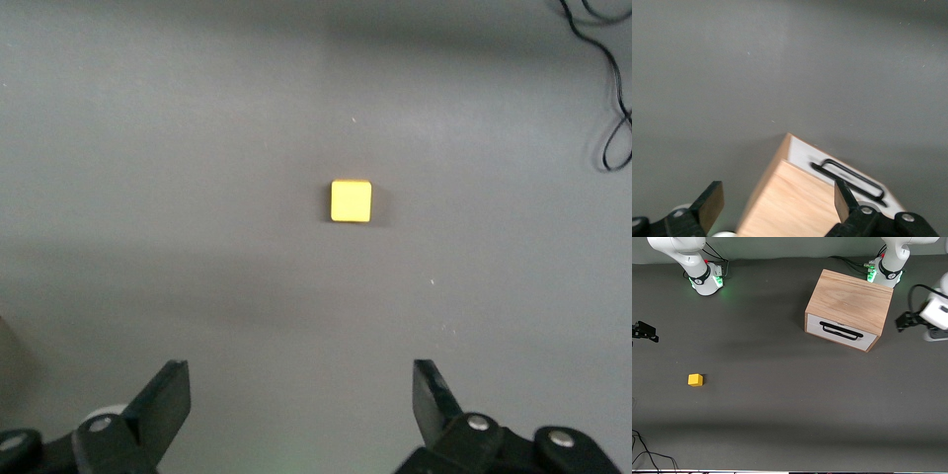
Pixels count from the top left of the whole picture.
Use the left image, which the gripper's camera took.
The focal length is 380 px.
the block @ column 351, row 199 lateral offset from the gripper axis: Right: 5.6 cm.
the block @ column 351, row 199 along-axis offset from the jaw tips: 33.9 cm.
